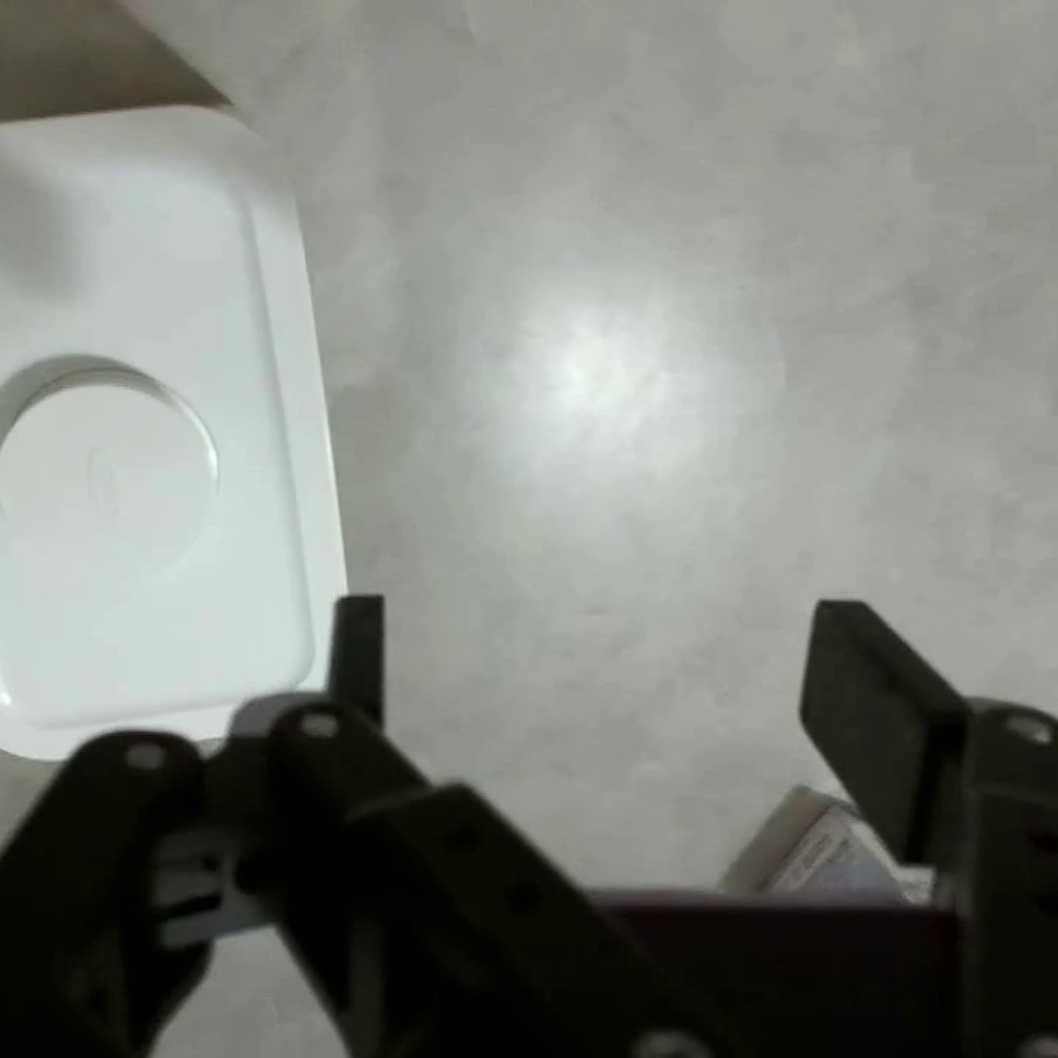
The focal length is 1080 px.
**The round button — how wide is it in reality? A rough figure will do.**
5 centimetres

